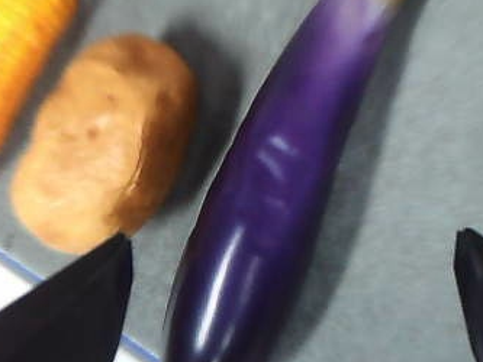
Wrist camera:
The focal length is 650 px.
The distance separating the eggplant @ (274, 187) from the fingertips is 10.6cm.
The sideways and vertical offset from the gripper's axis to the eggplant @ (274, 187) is 0.7cm to the left and 4.1cm down.
